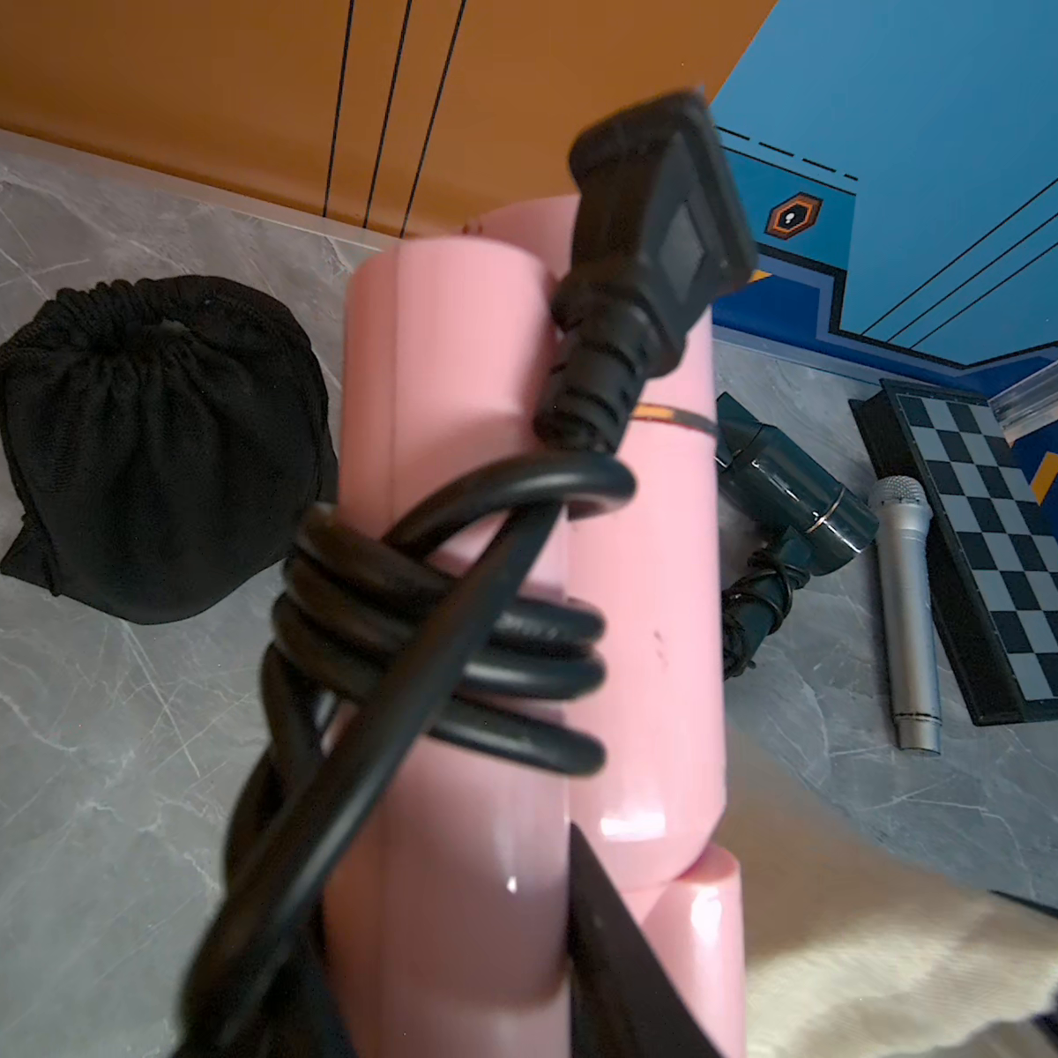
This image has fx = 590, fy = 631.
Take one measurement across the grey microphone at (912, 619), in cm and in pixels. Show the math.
True size ≈ 22.9 cm
Opposite edges: (897, 476), (926, 753)
Size in the image = √((926 − 897)² + (753 − 476)²) = 279 px
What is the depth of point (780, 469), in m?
0.48
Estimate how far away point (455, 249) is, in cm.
8.0
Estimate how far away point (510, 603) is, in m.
0.07
